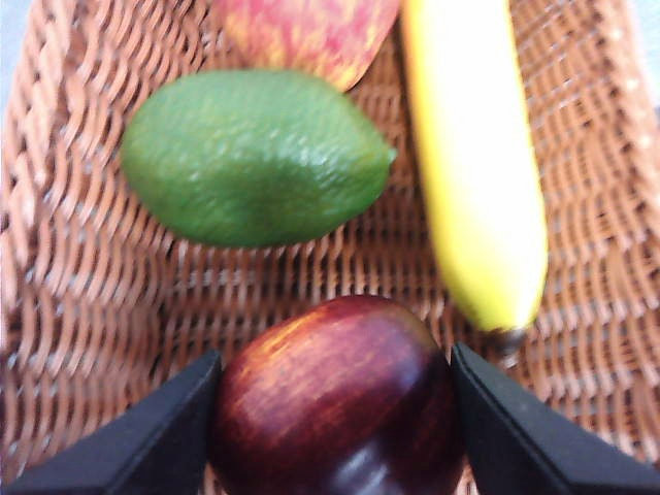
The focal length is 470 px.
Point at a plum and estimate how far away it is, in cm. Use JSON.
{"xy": [335, 396], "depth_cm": 9.2}
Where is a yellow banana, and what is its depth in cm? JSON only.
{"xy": [474, 175], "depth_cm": 15.6}
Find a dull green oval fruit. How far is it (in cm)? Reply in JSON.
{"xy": [259, 155], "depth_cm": 13.6}
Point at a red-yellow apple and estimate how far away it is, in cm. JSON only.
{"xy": [304, 35], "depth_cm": 15.1}
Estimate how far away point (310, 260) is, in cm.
18.1
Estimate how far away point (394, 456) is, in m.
0.091
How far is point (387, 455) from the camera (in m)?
0.091
